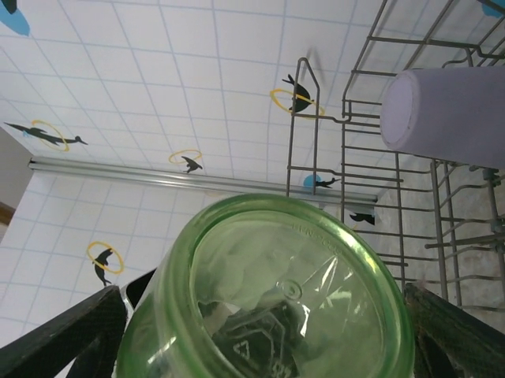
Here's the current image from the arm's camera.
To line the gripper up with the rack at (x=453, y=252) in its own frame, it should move 257 millimeters right and 180 millimeters down.
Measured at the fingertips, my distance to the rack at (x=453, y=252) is 408 millimeters.
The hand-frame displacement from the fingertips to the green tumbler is 1 millimeter to the right, 8 millimeters up and 4 millimeters back.
